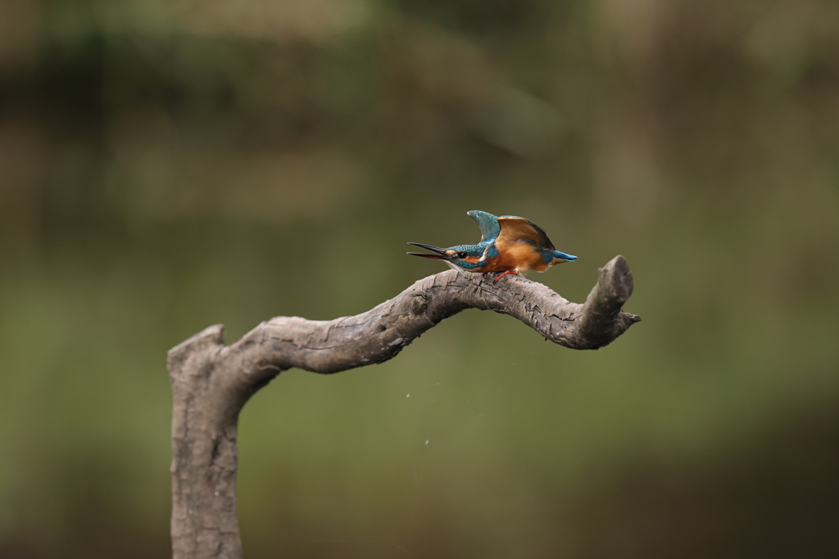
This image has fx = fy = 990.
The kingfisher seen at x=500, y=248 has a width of 58 millimetres.
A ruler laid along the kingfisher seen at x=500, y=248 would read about 160 millimetres.
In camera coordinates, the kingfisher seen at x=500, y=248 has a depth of 941 millimetres.
